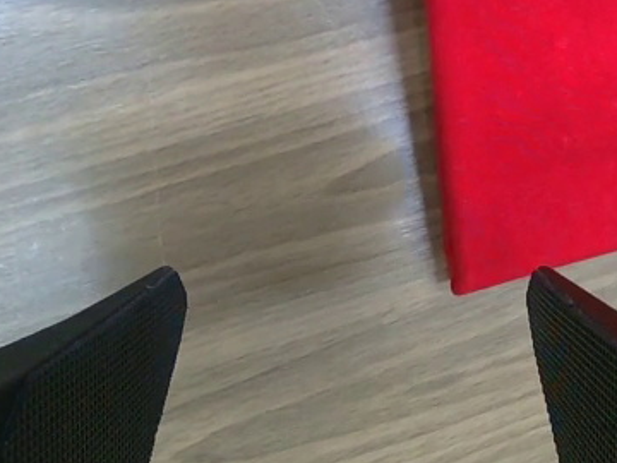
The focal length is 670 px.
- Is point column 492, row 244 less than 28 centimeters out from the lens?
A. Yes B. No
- A.
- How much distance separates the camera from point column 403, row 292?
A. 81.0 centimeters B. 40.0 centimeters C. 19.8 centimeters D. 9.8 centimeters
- C.
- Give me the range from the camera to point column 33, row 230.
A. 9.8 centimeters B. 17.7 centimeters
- B.
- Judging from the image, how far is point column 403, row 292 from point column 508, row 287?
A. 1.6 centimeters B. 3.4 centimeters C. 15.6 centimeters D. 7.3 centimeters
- B.
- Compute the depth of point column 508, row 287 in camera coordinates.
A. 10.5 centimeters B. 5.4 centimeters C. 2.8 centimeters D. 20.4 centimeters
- D.
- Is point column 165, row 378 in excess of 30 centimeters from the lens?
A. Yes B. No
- B.
